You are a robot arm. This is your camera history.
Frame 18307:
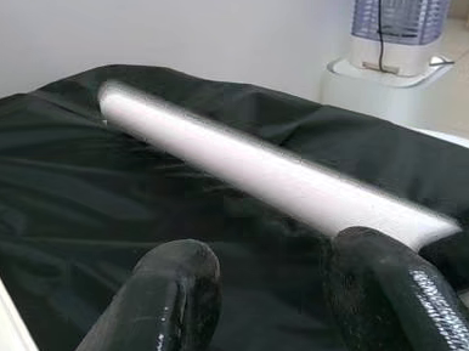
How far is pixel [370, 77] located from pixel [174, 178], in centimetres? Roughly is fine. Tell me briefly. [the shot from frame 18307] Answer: Roughly 79 cm.
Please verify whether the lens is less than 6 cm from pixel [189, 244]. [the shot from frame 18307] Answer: no
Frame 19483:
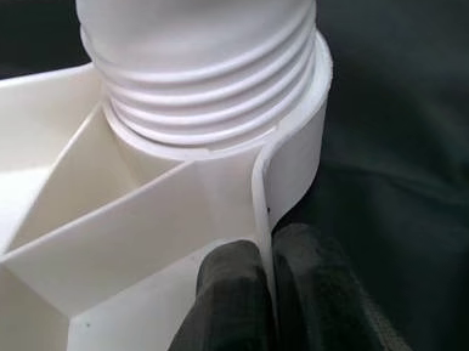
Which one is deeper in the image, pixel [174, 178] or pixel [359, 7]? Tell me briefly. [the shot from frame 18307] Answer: Pixel [359, 7], by depth.
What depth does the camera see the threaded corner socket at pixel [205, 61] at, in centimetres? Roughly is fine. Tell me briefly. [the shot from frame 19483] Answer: Roughly 9 cm.
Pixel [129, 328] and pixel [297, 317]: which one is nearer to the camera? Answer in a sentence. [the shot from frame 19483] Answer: Pretty sure it's pixel [297, 317].
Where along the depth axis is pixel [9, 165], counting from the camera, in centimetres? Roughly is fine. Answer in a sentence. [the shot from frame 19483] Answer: The depth is 17 cm.
